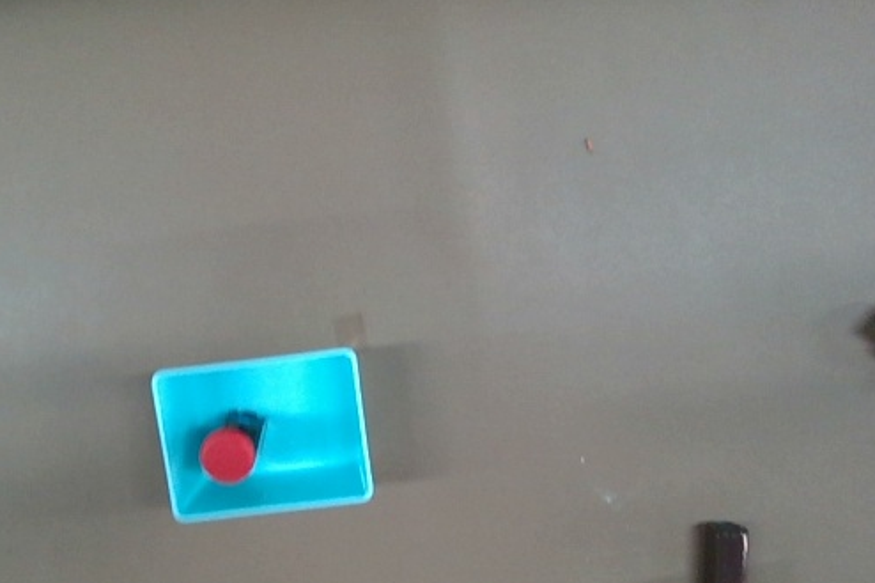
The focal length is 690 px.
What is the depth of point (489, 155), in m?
0.523
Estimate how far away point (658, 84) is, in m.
0.512
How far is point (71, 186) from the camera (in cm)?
53.5
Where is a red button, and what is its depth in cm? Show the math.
Position in the image: (225, 450)
Edge pixels: (209, 474), (249, 434)
Span in the image = √((249 − 209)² + (474 − 434)²) = 57 px
Physical span ≈ 4.0 cm
Depth = focal length × physical span / span in the image = 690 × 4.0 / 57 = 48.4 cm
